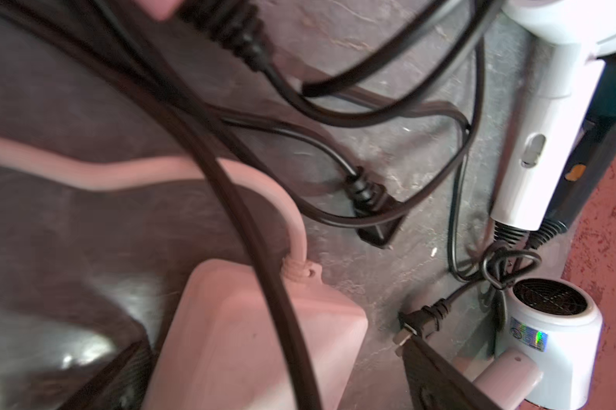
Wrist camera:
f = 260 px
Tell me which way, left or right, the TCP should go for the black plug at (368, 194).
Right
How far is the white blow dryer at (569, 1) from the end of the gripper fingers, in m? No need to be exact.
0.23 m
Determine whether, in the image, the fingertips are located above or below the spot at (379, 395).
Above
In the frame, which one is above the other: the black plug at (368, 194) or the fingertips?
The black plug at (368, 194)
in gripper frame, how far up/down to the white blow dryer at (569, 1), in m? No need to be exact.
0.12 m up
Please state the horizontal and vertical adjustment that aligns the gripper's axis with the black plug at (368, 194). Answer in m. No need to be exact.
0.04 m right / 0.04 m up
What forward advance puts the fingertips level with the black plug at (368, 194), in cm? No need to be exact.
5 cm
